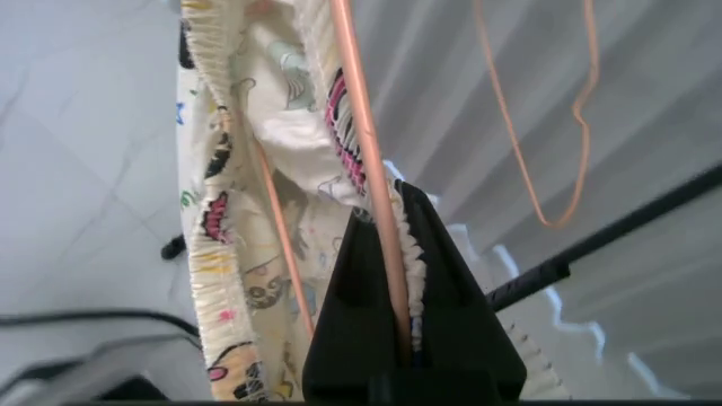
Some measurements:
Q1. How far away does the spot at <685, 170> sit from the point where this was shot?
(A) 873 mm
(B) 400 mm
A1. A

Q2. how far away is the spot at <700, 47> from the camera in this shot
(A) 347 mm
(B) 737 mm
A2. B

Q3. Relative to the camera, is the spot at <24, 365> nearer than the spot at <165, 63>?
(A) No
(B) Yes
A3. B

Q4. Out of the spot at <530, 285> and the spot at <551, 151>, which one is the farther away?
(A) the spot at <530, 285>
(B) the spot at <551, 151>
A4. B

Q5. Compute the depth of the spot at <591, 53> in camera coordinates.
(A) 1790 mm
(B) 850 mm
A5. B

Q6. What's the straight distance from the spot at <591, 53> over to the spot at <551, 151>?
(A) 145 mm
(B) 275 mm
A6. B

